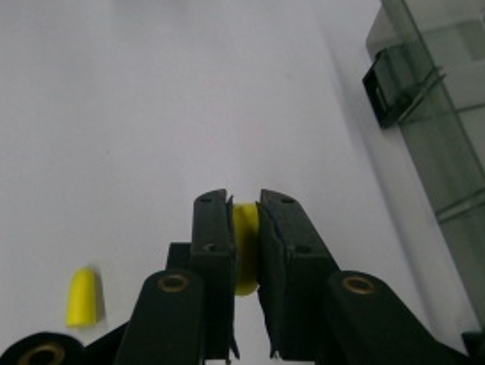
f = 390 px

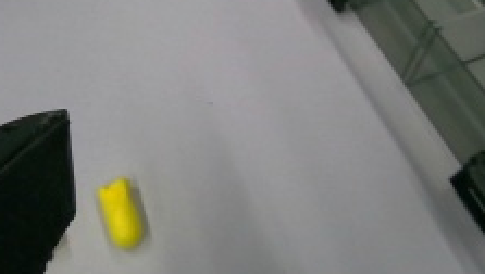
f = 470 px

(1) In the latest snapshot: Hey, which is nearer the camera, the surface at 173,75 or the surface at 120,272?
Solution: Going with the surface at 120,272.
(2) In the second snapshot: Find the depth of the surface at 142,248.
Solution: 7.1 inches, roughly.
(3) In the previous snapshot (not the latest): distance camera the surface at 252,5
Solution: 8.5 inches from the camera.
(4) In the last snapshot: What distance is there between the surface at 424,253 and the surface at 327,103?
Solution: It comes to 2.8 inches.
